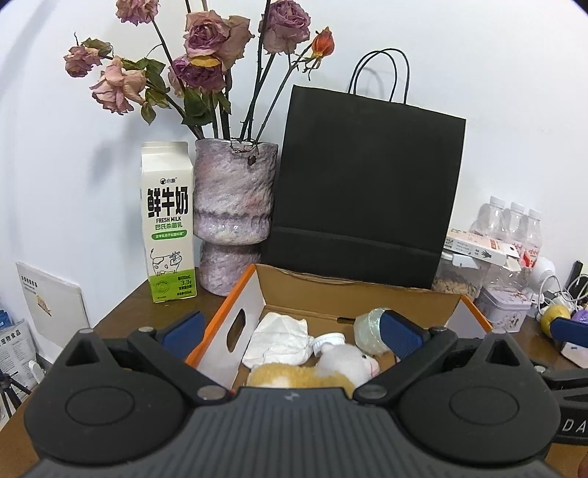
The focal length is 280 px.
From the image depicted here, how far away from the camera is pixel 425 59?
1.212ft

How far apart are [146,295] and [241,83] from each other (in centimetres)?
39.5

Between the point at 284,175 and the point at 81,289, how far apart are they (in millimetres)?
680

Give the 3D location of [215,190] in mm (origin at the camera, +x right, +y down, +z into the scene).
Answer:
(-104, -73, 355)

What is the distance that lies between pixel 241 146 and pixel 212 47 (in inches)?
5.50

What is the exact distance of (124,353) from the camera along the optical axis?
7.9cm

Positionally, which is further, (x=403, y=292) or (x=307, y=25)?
(x=403, y=292)

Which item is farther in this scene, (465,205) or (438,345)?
(465,205)

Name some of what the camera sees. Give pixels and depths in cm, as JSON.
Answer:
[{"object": "open cardboard box", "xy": [235, 320], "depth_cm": 29.3}]

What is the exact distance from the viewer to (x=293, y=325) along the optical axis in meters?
0.353

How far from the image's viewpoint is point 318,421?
49mm

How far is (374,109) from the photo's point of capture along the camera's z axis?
323 mm

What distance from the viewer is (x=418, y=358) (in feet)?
0.242

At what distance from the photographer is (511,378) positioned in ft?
0.166

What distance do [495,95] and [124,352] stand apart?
63.6 centimetres

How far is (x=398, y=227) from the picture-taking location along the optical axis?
36.1cm

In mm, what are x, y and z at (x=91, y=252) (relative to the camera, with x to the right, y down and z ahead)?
(-512, 18, 559)

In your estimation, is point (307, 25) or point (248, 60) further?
point (248, 60)
